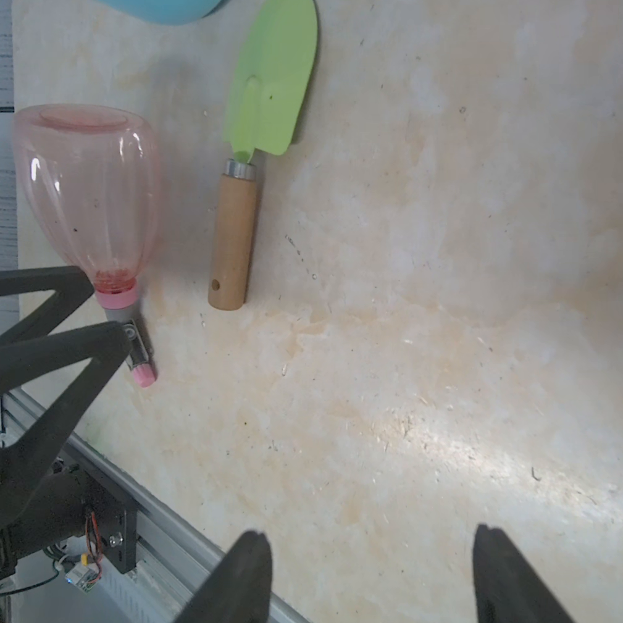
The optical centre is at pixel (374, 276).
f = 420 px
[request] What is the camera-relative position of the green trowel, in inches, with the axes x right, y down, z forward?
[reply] -2.2, -5.1, 9.4
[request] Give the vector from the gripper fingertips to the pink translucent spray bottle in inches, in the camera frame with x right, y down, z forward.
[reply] -7.0, -5.4, 6.4
